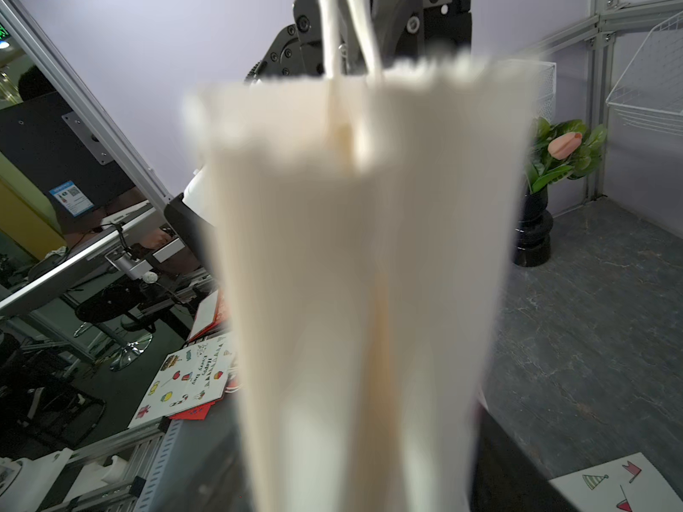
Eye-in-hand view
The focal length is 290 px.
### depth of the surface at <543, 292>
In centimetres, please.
It's roughly 57.6 centimetres from the lens.

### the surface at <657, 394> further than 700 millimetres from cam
Nope.

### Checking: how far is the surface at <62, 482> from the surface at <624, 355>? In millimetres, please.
Close to 1226 millimetres.

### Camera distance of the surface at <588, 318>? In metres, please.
0.500 metres, roughly.

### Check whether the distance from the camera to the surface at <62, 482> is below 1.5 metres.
Yep.

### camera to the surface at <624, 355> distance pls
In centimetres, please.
Estimated at 43.4 centimetres.

